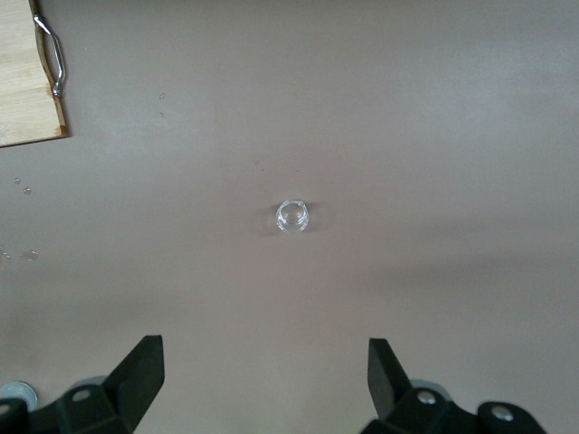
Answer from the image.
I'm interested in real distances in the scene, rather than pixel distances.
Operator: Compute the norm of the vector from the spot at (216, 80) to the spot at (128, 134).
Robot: approximately 16.5 cm
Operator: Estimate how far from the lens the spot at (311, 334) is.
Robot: approximately 61.3 cm
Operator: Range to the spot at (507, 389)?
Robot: approximately 62.6 cm
